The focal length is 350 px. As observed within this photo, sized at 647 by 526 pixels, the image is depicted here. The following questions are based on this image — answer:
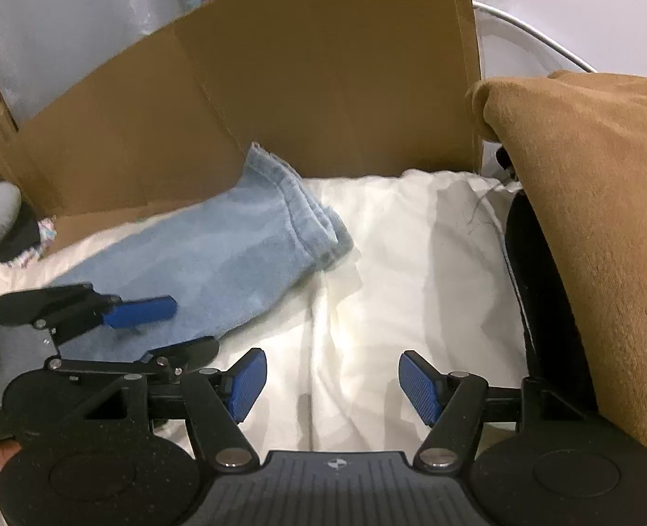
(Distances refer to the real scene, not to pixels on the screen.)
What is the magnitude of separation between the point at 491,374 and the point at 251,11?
29.2 cm

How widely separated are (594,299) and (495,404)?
1.49 inches

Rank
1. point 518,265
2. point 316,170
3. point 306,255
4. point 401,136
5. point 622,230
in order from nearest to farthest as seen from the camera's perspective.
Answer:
point 622,230
point 518,265
point 306,255
point 401,136
point 316,170

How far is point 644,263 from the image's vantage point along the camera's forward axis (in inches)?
2.29

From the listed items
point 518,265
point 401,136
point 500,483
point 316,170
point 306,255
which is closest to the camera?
point 500,483

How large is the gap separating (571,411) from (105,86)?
48.4cm

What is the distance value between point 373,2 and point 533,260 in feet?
0.654

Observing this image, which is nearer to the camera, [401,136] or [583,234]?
[583,234]

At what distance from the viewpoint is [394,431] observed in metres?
0.151

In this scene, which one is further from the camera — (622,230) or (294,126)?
(294,126)

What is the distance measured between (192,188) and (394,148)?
0.254m

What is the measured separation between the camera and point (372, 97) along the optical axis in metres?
0.255

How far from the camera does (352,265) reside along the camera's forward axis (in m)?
0.235

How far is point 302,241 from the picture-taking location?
0.795ft

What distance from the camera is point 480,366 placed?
0.164 m

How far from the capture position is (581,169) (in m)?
0.081

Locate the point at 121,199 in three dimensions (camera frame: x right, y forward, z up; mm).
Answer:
(-319, 475, 102)

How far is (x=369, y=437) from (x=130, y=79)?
406 millimetres

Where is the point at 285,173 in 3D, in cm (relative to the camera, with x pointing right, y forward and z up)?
(-3.6, 31.3, 8.2)

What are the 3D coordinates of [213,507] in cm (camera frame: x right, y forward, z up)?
(-1.8, 4.3, -3.8)

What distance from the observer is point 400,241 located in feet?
0.773

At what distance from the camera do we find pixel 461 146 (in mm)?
271
